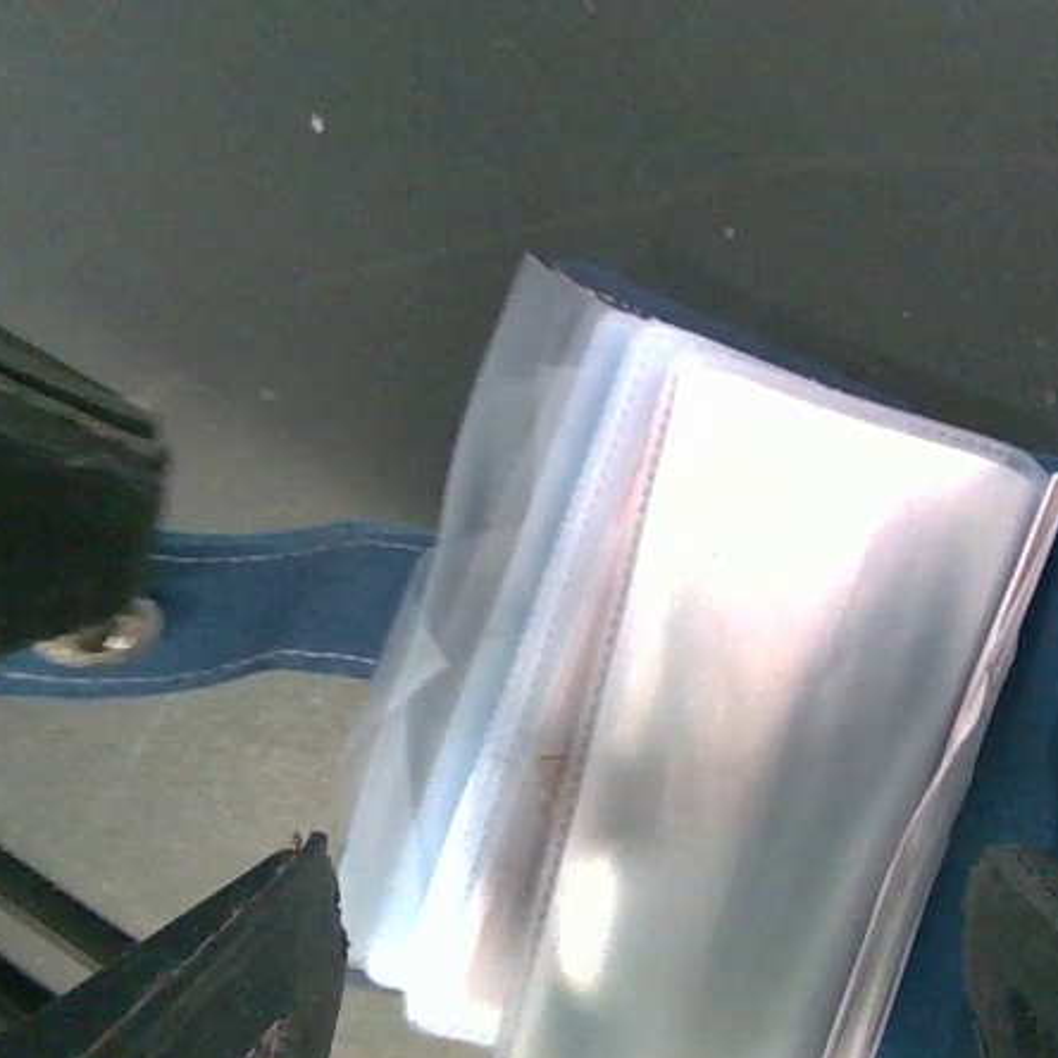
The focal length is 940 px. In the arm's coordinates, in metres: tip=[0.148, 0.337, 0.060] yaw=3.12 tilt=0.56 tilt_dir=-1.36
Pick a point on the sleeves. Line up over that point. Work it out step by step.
Sleeves: at (732, 763)
Going straight down, the gripper lands at: (680, 853)
Error right in the image ~ 0.007 m
Error up in the image ~ 0.011 m
Image right, in the arm's axes = (cos(yaw), sin(yaw)) = (cos(3.12), sin(3.12)) = (-1.000, 0.022)
Image up, in the arm's axes = (-sin(yaw), cos(yaw)) = (-0.022, -1.000)
Move = error right * image right + error up * image up = 0.007 * (-1.000, 0.022) + 0.011 * (-0.022, -1.000) = (-0.007, -0.011) m
New position = tip + move = (0.148, 0.337) + (-0.007, -0.011) = (0.141, 0.326) m
Distance to move = sqrt((-0.007)**2 + (-0.011)**2) = 0.013 m
Lined up before moving (within 0.02 m)? 0.013 < 0.02, so yes
